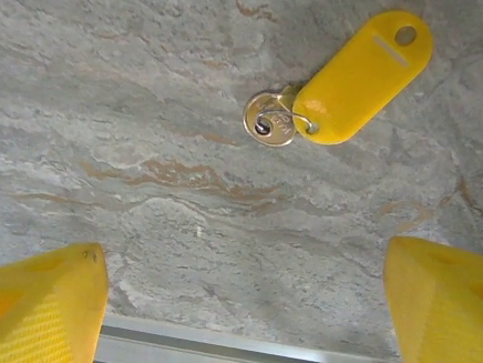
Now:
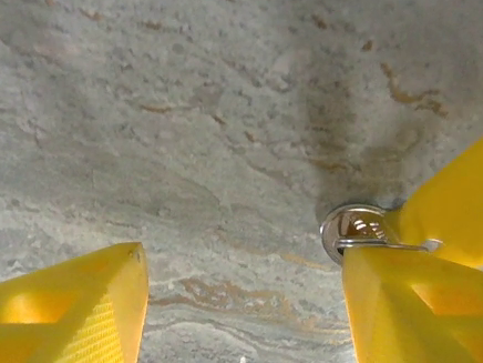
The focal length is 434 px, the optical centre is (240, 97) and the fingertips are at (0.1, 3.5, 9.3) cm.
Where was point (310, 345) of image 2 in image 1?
[241, 211]
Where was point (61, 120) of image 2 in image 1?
[57, 50]
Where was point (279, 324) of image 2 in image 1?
[216, 194]
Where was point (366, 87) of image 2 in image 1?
[224, 7]
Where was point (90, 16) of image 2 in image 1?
out of view
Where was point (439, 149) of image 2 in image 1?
[279, 45]
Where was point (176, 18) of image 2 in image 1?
out of view
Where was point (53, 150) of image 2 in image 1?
[55, 71]
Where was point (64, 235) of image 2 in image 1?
[69, 134]
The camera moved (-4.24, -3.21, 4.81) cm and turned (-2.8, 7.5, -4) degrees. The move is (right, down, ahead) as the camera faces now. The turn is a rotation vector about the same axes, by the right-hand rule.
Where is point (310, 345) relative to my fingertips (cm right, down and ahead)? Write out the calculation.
Match in image 1: (241, 211)
Lens distortion: small
Without the rotation = (241, 211) rotated by (2.8, -7.5, 4) degrees = (177, 187)
Shift in y = 187 − 345 = -158 px
Pixels from centre = 187 − 97 = 90 px
Depth = (focal length × move down − pixels from centre × move ahead) / shift = (434 × (-3.21) − 90 × 4.81) / (-158) = (-1393.14 − 432.9) / (-158) = -1826.04 / (-158) = 11.6 cm
Right of the camera = (x − centre x) × depth / focal length = (310 − 240) × 11.6 / 434 = 1.9 cm
Down from the camera = (y − centre y) × depth / focal length = (345 − 97) × 11.6 / 434 = 6.6 cm
Offset = (right, down, depth) − fingertips = (1.9, 6.6, 11.6) − (0.1, 3.5, 9.3) = (1.8, 3.1, 2.3) cm
Between the fingers? no
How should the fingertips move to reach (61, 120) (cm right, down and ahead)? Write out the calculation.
Match in image 1: (57, 50)
Lens distortion: small
Without the rotation = (57, 50) rotated by (2.8, -7.5, 4) degrees = (-11, 9)
Shift in y = 9 − 120 = -111 px
Pixels from centre = 9 − 97 = -88 px
Depth = (focal length × move down − pixels from centre × move ahead) / shift = (434 × (-3.21) − (-88) × 4.81) / (-111) = (-1393.14 − (-423.28)) / (-111) = -969.86 / (-111) = 8.7 cm
Right of the camera = (x − centre x) × depth / focal length = (61 − 240) × 8.7 / 434 = -3.6 cm
Down from the camera = (y − centre y) × depth / focal length = (120 − 97) × 8.7 / 434 = 0.5 cm
Offset = (right, down, depth) − fingertips = (-3.6, 0.5, 8.7) − (0.1, 3.5, 9.3) = (-3.7, -3.0, -0.6) cm
Between the fingers? no
